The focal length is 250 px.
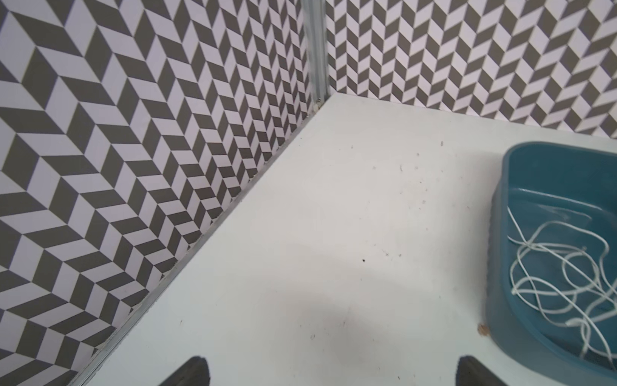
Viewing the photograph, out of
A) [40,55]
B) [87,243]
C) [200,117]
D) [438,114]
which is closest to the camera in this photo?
[40,55]

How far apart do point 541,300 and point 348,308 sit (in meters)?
0.194

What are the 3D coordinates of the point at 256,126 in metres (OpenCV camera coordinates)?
(-0.093, -0.111, 0.496)

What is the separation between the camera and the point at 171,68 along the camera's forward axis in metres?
0.335

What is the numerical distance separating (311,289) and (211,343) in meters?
0.116

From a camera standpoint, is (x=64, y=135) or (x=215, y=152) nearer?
(x=64, y=135)

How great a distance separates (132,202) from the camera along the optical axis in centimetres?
32.4

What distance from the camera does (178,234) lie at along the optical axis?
0.388 m

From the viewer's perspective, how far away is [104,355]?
0.989 ft

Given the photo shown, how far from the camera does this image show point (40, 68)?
0.239 metres

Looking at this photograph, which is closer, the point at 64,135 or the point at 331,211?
the point at 64,135

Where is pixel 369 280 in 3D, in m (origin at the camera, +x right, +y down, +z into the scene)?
(0.071, 0.095, 0.278)

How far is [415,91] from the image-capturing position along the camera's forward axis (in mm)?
552

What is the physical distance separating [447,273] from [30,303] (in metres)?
0.432

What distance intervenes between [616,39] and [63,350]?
32.70 inches

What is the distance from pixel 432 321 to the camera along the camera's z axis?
0.235 metres

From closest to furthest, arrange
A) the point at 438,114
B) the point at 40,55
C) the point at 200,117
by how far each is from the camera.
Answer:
the point at 40,55 < the point at 200,117 < the point at 438,114

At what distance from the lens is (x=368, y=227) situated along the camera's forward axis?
33.5cm

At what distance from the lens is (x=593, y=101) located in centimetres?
42.0

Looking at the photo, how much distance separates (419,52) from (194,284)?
543mm

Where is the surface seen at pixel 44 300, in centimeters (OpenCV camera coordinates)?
(-26.9, 10.4, 26.5)

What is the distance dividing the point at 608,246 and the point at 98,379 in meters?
0.572

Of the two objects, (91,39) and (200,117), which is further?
(200,117)
